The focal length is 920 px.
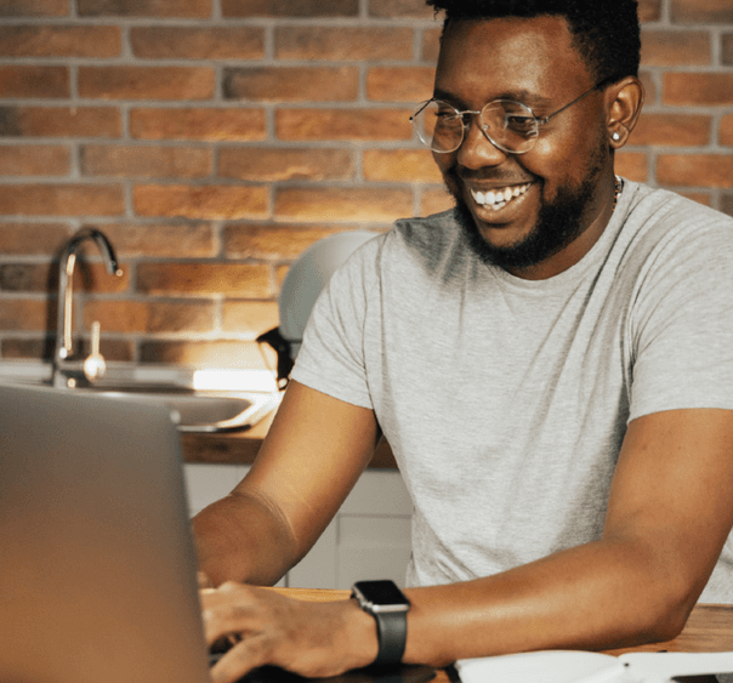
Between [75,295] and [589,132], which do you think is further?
[75,295]

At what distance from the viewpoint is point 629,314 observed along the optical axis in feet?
3.61

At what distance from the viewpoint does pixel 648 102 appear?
84.6 inches

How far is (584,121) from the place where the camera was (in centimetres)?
116

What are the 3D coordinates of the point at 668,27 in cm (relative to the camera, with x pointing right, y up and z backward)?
(69, 72, -214)

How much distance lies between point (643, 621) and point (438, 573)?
0.45 metres

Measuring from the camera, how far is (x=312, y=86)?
2167 millimetres

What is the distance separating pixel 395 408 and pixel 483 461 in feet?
0.45

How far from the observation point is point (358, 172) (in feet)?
7.16

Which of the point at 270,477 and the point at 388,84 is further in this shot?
the point at 388,84

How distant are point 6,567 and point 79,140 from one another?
68.9 inches

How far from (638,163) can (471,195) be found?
1.09 metres

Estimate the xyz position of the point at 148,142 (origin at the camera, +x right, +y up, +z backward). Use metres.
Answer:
(-0.52, 0.48, -2.19)

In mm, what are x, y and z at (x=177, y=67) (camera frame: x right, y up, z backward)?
(-447, 649, -2173)

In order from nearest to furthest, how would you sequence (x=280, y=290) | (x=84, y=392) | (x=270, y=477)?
(x=84, y=392) < (x=270, y=477) < (x=280, y=290)

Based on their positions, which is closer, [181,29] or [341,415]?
[341,415]

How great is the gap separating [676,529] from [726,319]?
25cm

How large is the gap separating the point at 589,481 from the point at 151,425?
28.4 inches

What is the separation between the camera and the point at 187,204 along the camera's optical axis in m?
2.20

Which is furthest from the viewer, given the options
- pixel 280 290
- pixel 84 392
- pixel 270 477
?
pixel 280 290

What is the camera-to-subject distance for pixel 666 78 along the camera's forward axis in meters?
2.15

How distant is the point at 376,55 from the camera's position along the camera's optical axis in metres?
2.16

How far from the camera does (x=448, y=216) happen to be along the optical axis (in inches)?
53.7
